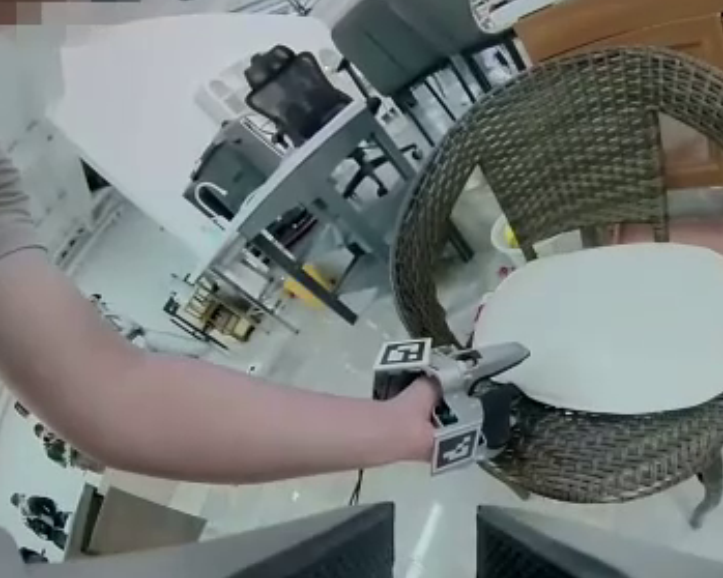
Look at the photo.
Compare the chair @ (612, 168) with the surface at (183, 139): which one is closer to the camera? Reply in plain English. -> The chair @ (612, 168) is closest.
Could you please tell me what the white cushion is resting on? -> The seat of the woven chair
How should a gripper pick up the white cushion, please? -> Pinch its edge gently and lift
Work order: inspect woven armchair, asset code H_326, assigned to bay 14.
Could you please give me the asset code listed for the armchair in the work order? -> The asset code listed for the armchair is H_326.
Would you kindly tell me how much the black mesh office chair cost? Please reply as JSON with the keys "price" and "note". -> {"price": null, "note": "The price can't be told from the photo."}
